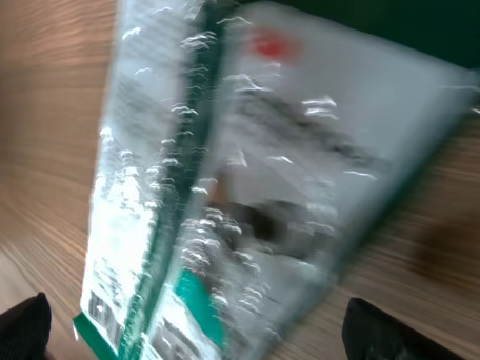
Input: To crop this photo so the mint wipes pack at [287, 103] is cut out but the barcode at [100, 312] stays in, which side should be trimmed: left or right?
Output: Right.
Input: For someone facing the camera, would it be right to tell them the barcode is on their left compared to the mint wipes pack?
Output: No.
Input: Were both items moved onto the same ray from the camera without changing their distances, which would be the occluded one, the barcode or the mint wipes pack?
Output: The barcode.
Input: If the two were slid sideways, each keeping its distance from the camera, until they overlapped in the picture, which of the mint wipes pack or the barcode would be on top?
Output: The mint wipes pack.
